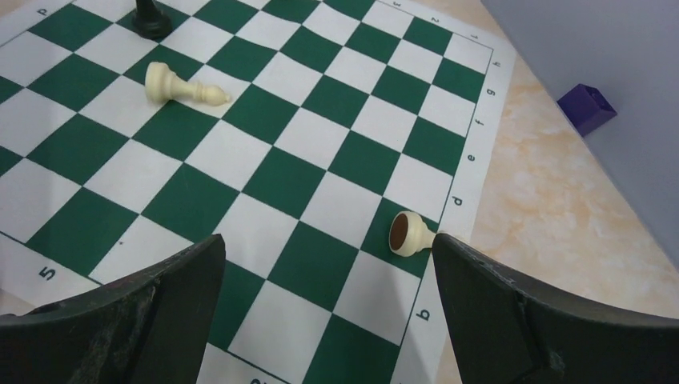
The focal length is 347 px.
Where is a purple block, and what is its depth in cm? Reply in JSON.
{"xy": [586, 109], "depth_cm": 29.2}
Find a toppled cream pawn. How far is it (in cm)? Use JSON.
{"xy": [185, 85], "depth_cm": 20.9}
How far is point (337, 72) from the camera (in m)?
0.25
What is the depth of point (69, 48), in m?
0.23
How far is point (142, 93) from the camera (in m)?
0.22
